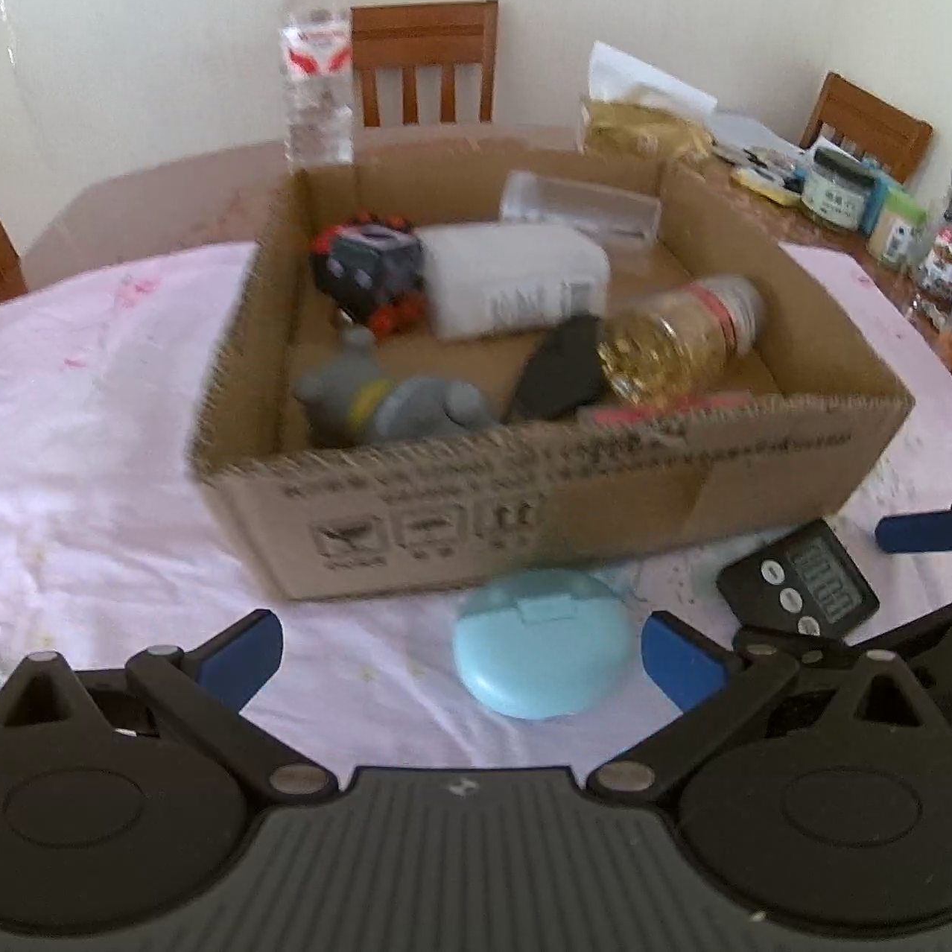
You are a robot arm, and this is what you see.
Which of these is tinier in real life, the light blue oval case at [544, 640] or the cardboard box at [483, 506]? light blue oval case
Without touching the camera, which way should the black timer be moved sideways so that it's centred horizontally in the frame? left
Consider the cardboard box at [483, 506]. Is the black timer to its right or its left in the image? right
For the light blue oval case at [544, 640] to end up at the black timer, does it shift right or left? right
